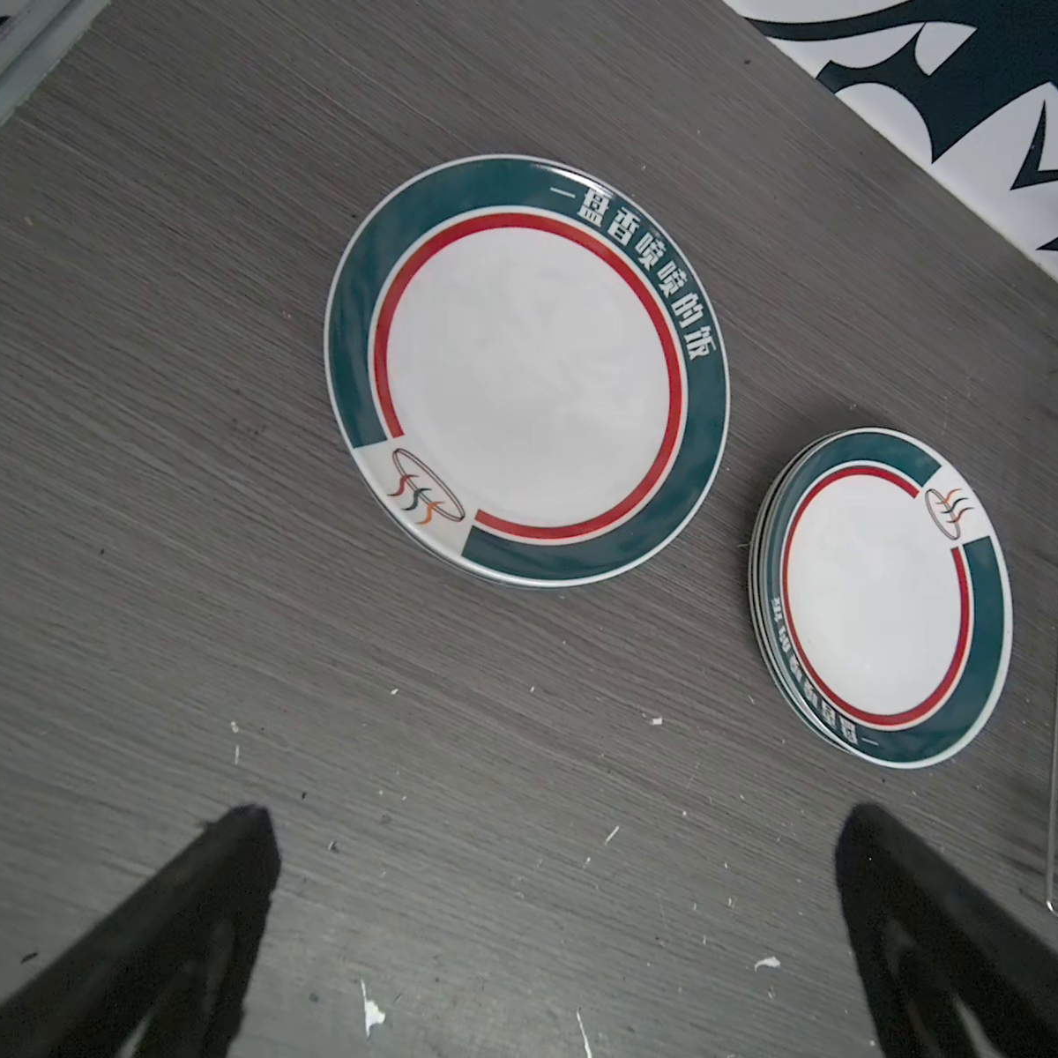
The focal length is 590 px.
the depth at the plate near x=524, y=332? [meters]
around 0.303 meters
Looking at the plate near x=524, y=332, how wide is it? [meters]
around 0.198 meters
